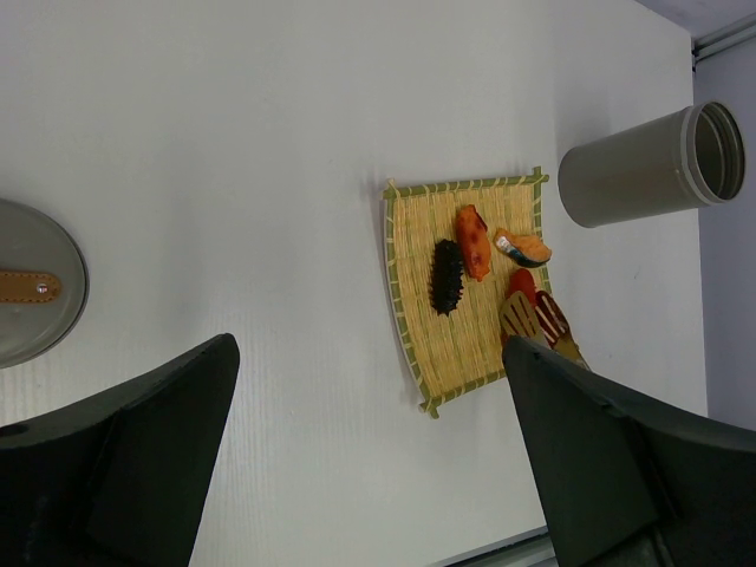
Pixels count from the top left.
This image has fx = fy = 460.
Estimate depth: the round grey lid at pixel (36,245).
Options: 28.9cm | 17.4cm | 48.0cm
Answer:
28.9cm
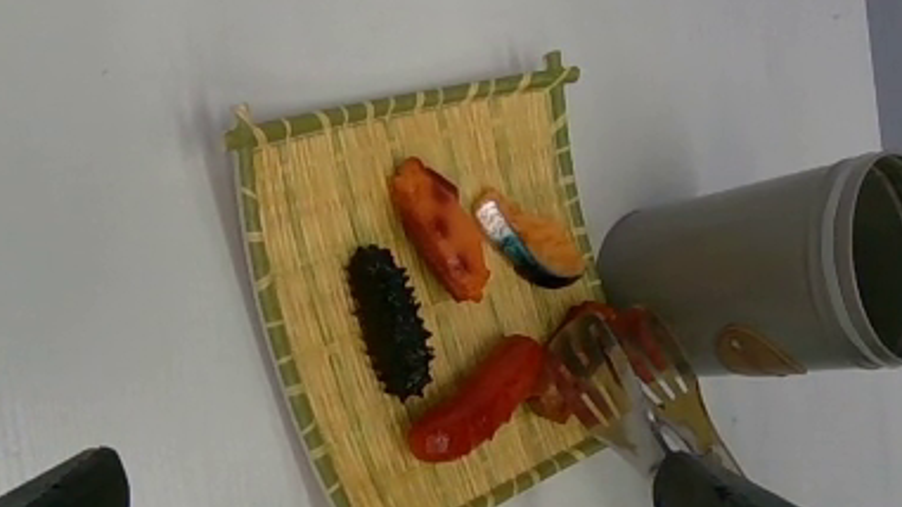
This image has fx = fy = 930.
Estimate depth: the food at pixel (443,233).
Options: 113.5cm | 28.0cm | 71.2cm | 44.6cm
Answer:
44.6cm
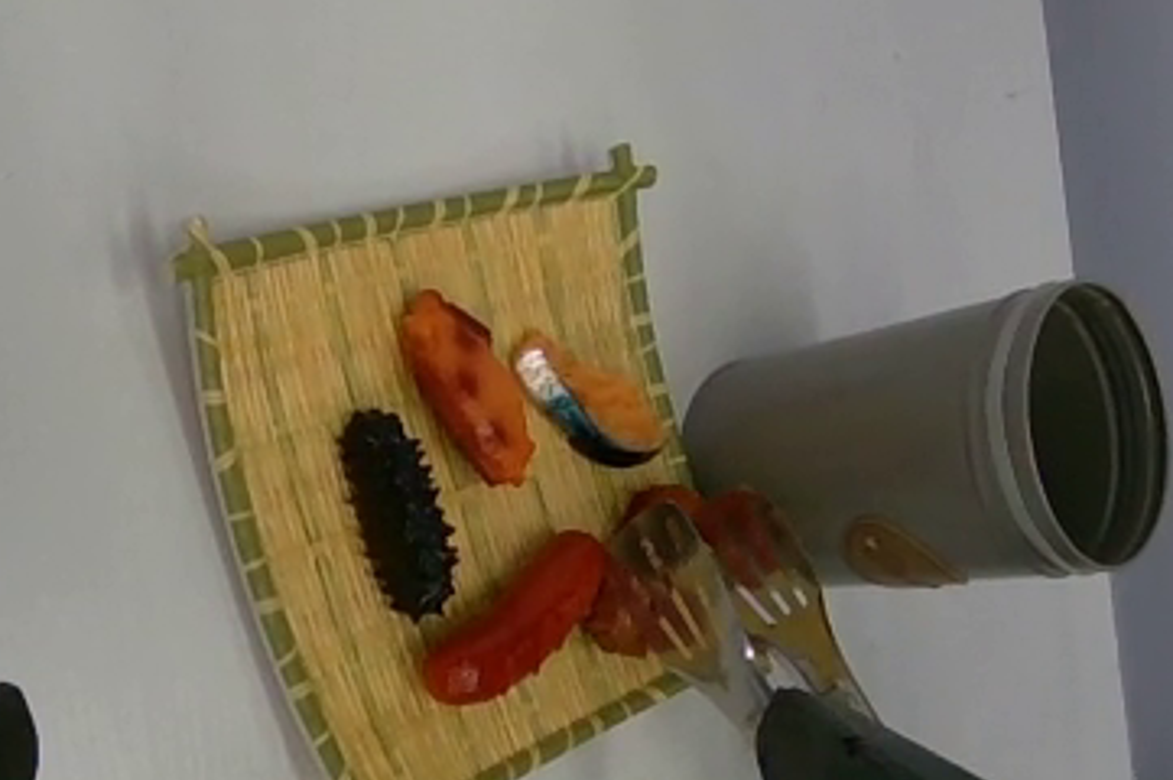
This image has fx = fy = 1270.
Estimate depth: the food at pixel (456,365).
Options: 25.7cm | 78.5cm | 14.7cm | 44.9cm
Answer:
44.9cm
